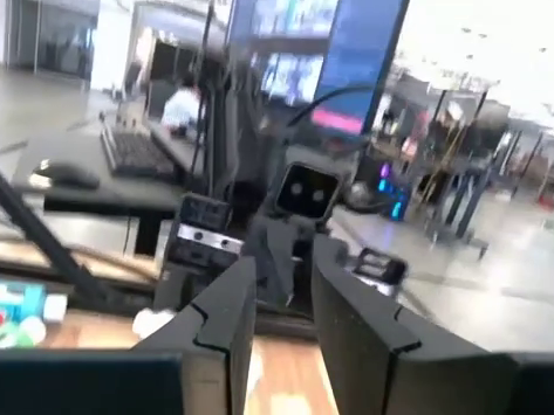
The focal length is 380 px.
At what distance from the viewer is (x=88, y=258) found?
0.60 metres

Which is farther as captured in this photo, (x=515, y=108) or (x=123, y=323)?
(x=515, y=108)

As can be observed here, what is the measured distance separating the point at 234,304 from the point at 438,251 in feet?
14.66

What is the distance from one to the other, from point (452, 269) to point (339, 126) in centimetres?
341.9

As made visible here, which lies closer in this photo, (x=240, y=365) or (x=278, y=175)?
(x=240, y=365)

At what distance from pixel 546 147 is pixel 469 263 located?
192.9cm

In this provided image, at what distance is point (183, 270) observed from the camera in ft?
0.91

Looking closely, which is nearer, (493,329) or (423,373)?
(423,373)

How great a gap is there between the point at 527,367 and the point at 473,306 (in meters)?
3.47

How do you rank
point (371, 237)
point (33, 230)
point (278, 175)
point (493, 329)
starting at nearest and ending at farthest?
point (278, 175)
point (33, 230)
point (493, 329)
point (371, 237)

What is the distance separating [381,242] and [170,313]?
3.72 m

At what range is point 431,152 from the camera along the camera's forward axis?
468.7cm

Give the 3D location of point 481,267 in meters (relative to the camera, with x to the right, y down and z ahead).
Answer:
(2.102, 0.616, 4.079)

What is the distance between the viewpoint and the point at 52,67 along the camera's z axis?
4.78m

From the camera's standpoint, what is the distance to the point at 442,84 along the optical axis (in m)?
4.43

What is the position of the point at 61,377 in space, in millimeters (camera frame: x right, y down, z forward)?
(-20, 16, 34)

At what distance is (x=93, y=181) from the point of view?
73.0 cm

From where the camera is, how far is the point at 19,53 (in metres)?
4.67

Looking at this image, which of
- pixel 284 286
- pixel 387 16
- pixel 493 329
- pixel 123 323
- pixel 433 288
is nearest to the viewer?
pixel 284 286

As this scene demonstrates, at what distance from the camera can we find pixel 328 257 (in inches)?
10.55

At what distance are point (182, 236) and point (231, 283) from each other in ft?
0.64

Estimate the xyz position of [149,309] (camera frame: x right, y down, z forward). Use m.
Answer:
(-0.175, 0.139, 0.509)

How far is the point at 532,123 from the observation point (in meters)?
4.63
